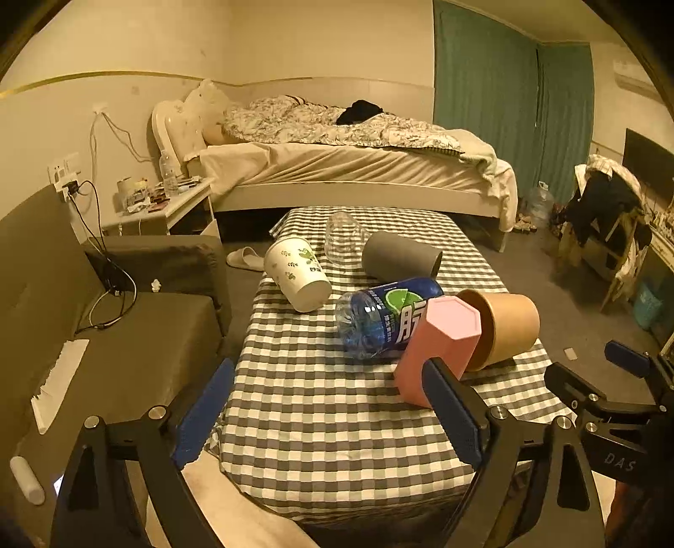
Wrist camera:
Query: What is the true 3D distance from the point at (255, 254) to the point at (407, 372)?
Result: 1.26 m
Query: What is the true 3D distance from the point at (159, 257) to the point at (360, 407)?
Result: 0.70 m
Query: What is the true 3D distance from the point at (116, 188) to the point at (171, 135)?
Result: 0.45 m
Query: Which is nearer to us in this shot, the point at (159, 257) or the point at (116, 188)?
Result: the point at (159, 257)
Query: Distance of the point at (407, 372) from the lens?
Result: 0.22 m
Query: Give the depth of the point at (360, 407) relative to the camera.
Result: 0.22 m
